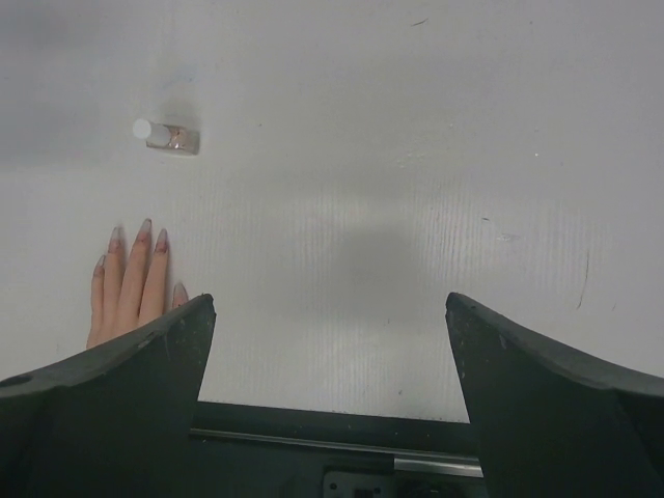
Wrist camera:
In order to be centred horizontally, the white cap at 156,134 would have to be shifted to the right.
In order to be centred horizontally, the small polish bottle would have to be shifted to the right.
